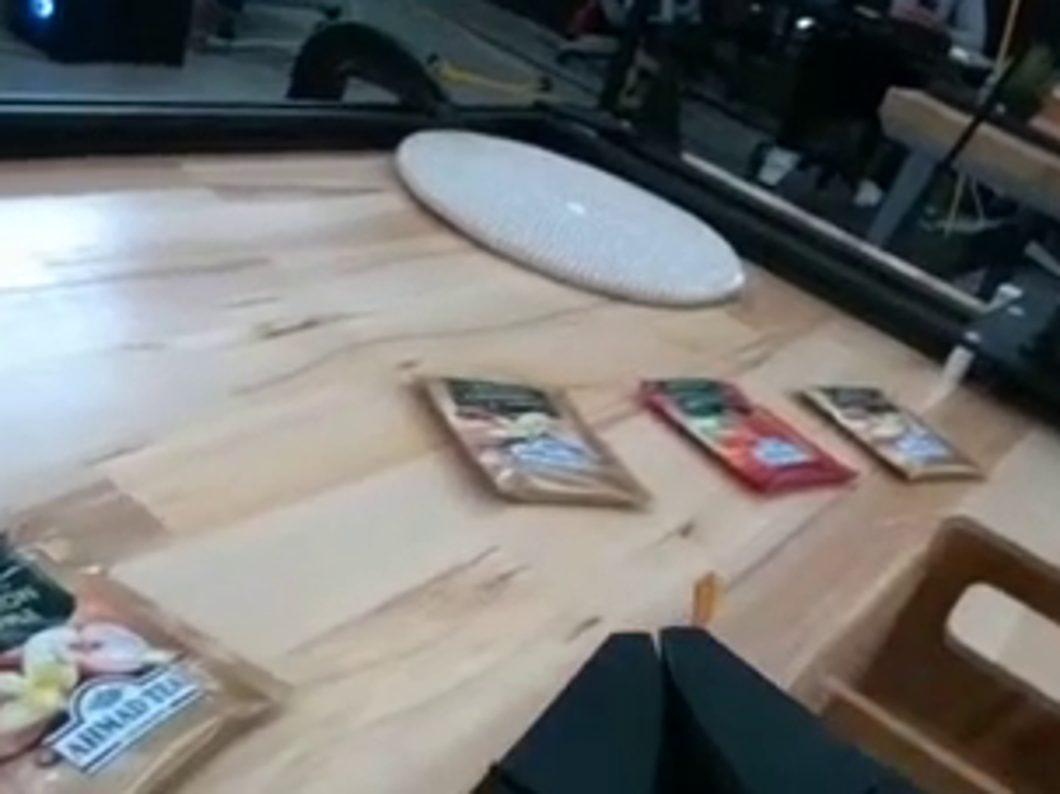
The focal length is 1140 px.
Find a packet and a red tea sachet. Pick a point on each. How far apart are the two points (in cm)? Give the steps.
Packet: at (5, 659), depth: about 22.6 cm
Red tea sachet: at (704, 407), depth: about 46.0 cm
Difference in the image plane: about 18.3 cm
Depth difference = 46.0 - 22.6 = 23.4 cm
Distance = sqrt(difference in the image plane^2 + depth difference^2) = sqrt(18.3^2 + 23.4^2) = 29.7 cm
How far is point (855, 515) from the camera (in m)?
0.429
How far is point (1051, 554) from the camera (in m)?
0.463
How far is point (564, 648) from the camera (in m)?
0.301
